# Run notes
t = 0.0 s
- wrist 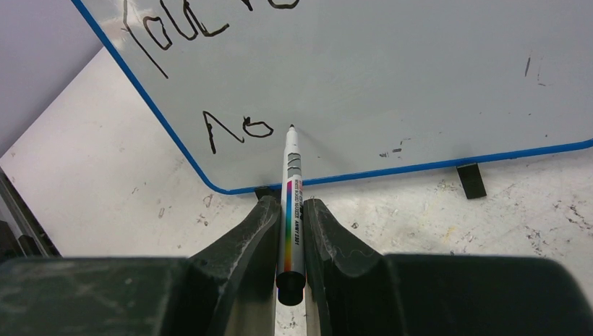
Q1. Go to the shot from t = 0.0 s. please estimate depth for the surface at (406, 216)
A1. 23.8 centimetres

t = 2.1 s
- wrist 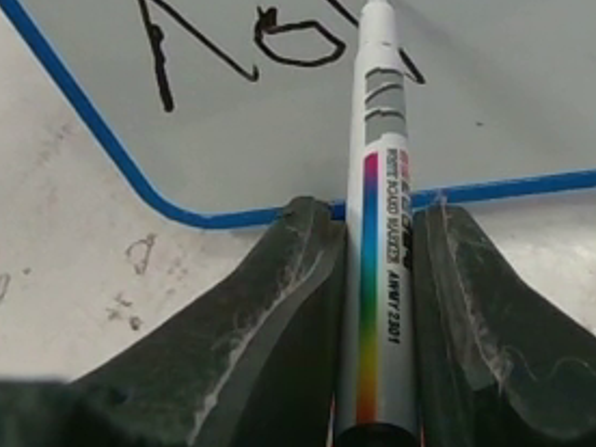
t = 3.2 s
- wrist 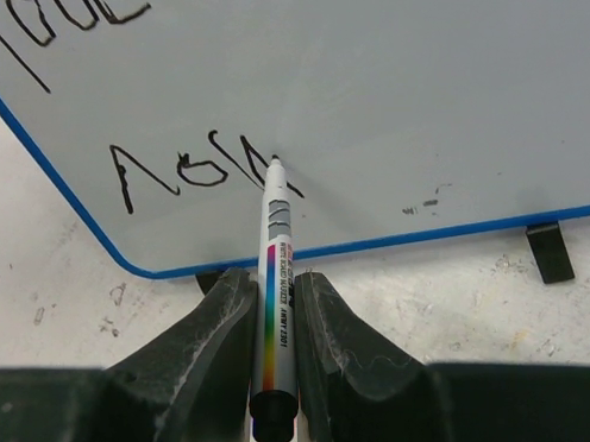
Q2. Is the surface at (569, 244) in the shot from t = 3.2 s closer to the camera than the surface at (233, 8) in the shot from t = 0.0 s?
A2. no

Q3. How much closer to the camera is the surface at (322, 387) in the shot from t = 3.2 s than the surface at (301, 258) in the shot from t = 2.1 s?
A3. 4.3 centimetres

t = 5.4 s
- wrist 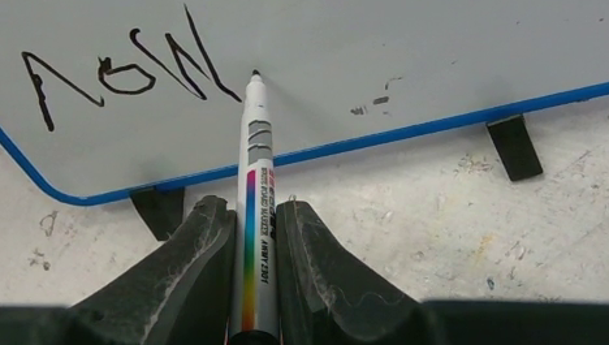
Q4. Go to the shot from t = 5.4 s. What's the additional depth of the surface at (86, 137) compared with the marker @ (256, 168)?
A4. 8.7 centimetres

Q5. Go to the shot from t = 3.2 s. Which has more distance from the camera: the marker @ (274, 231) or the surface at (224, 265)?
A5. the surface at (224, 265)

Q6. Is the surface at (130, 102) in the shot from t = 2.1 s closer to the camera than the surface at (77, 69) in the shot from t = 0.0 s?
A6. yes

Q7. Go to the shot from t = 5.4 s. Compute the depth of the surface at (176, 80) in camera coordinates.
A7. 22.6 centimetres

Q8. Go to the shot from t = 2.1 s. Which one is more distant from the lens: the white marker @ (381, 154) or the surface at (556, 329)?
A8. the white marker @ (381, 154)

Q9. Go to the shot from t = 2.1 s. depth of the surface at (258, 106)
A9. 25.4 centimetres

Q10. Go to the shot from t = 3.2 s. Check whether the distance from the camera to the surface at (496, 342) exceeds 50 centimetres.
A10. no

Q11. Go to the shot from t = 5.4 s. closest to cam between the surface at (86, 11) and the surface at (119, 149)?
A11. the surface at (86, 11)

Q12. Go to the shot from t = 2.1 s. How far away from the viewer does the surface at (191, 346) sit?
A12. 8.8 centimetres

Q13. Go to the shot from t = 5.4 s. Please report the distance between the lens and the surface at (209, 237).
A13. 10.9 centimetres

